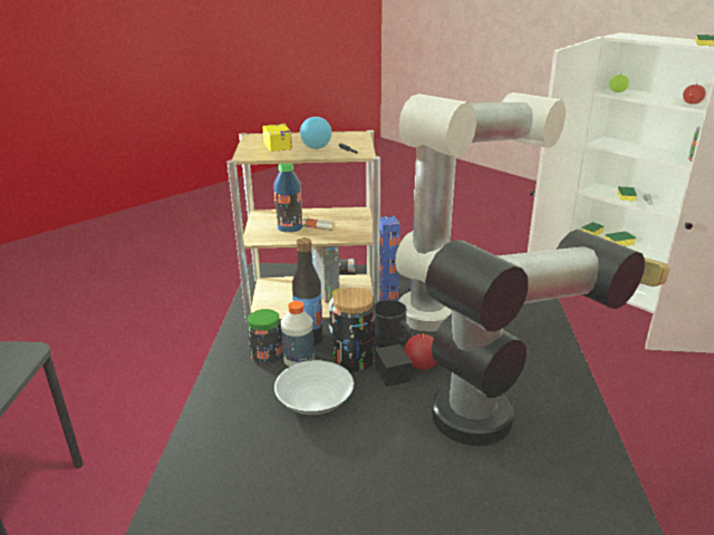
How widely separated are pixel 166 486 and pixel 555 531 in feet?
1.93

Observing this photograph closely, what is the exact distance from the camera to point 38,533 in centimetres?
173.7

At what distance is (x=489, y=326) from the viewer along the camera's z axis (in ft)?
2.96

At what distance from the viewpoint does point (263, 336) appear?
1.20 m

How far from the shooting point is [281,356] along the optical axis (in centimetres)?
124.3

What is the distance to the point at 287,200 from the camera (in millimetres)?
1302

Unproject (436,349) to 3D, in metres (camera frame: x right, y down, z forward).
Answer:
(0.132, 0.136, 1.020)

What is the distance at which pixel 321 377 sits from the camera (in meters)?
1.17

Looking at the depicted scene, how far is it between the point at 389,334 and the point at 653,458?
3.994ft

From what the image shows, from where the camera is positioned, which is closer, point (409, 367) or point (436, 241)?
point (409, 367)

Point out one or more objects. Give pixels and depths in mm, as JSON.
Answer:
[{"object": "box", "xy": [388, 258], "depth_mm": 1361}, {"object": "mug", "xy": [391, 327], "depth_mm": 1250}, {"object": "battery", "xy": [318, 224], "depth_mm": 1338}, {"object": "block", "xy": [393, 365], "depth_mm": 1153}]

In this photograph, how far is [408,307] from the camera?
1353 mm

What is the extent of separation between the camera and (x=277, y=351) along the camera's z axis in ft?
4.02

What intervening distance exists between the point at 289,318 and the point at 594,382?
1.951ft

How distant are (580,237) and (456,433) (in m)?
0.40

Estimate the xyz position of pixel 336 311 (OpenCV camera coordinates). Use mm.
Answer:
(-39, 83, 1158)

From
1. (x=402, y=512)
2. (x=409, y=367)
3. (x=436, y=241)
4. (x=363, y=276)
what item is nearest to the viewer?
(x=402, y=512)

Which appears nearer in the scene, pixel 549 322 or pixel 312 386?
pixel 312 386
